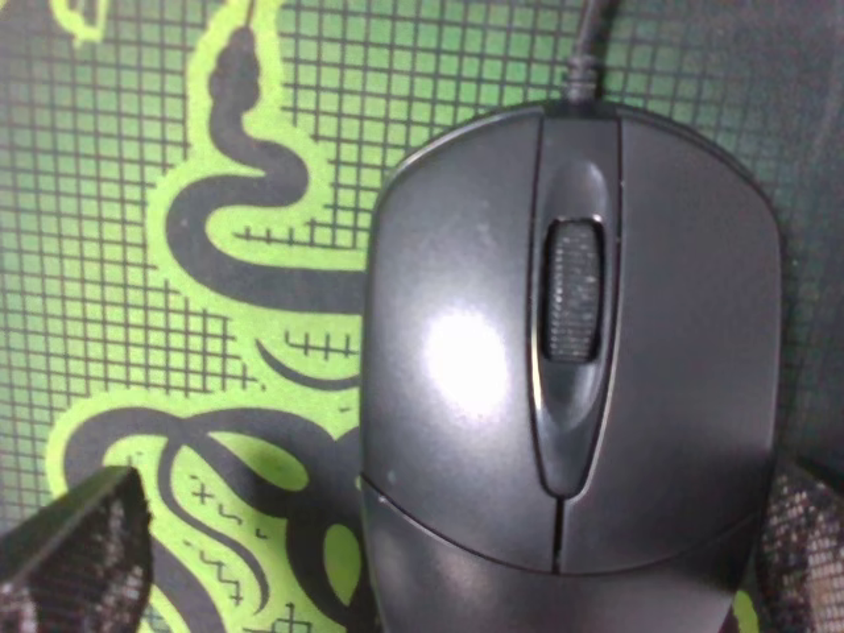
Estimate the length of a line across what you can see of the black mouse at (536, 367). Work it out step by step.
True size ≈ 5.8 cm
Endpoints: (363, 367), (777, 367)
Apparent size = 777 − 363 = 414 px
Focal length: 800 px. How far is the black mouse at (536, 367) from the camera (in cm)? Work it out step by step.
Distance = focal length × true size ÷ apparent size = 800 × 5.8 ÷ 414 = 11.2 cm
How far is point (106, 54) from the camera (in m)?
0.129
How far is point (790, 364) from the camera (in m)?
0.136
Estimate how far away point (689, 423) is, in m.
0.109
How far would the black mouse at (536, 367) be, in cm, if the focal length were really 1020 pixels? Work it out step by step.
Distance = focal length × true size ÷ apparent size = 1020 × 5.8 ÷ 414 = 14.3 cm
